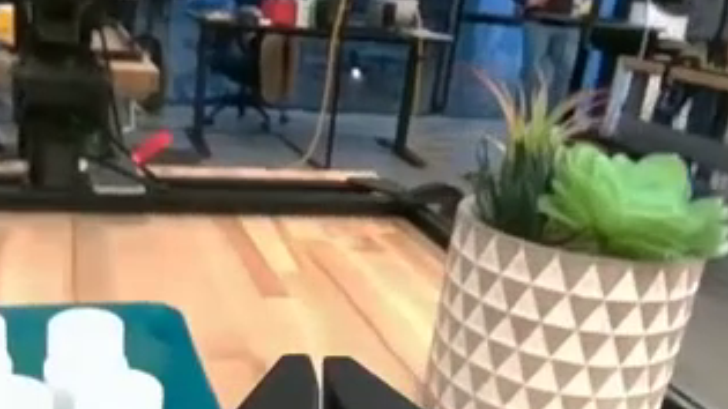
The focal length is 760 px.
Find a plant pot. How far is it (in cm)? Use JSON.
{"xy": [560, 322], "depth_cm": 37.1}
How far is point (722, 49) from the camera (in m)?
3.516
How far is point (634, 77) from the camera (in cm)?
382.7
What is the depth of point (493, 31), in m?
5.052
